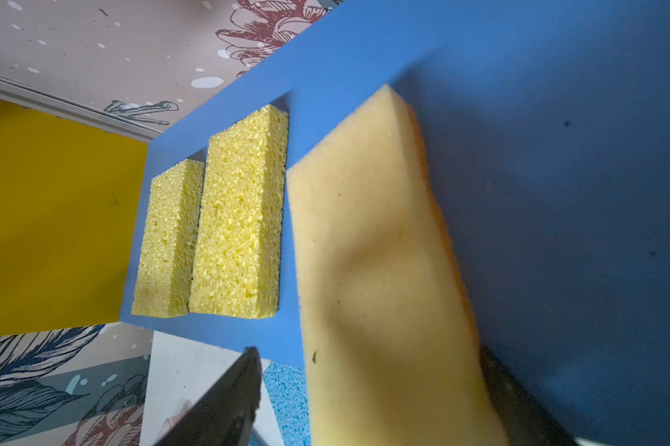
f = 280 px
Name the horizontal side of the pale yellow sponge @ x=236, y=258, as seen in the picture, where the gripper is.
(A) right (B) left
(A) right
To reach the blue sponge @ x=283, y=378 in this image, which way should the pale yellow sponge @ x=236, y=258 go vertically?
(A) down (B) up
(A) down
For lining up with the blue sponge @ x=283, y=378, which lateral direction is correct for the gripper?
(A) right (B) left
(B) left
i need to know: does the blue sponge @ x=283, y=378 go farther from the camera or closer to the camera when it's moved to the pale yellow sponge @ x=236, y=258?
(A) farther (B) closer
(B) closer
